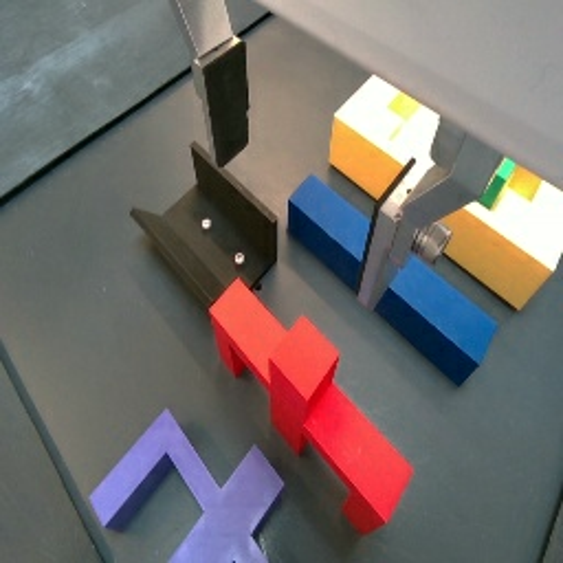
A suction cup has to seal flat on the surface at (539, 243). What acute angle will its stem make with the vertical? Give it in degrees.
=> 1
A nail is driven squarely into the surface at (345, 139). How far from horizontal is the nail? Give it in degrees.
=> 1
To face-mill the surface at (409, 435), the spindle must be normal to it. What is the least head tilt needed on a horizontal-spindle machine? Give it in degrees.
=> 90
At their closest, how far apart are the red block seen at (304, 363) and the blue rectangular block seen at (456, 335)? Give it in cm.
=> 10.1
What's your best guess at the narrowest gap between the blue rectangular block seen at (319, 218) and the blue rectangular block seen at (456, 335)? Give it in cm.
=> 2.4
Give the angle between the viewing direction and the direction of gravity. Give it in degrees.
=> 33
